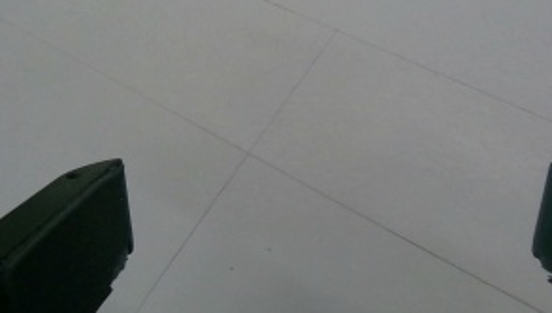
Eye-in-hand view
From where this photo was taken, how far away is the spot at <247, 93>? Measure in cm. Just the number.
22.3
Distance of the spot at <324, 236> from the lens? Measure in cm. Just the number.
18.8
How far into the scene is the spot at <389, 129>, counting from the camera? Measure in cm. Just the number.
20.8
